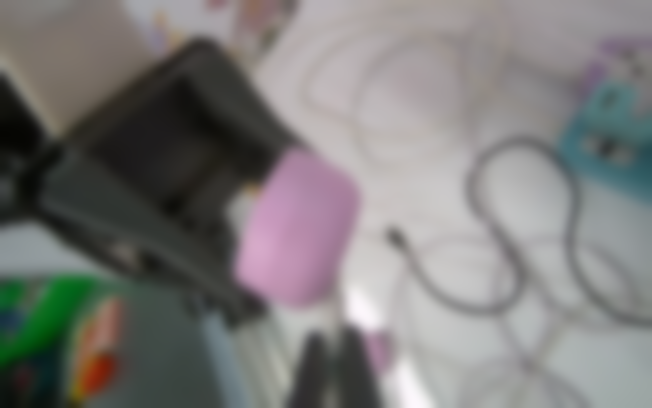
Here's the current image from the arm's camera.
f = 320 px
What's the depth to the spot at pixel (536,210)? 290 millimetres
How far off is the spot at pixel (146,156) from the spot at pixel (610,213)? 334 millimetres
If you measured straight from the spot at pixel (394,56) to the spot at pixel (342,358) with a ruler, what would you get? 411 millimetres
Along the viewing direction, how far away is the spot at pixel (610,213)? 262 millimetres
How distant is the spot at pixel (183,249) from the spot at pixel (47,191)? 49 millimetres
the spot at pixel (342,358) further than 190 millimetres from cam No
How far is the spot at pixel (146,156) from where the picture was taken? 124 millimetres
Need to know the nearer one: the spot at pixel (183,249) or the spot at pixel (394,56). The spot at pixel (183,249)
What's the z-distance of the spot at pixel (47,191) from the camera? 99 millimetres
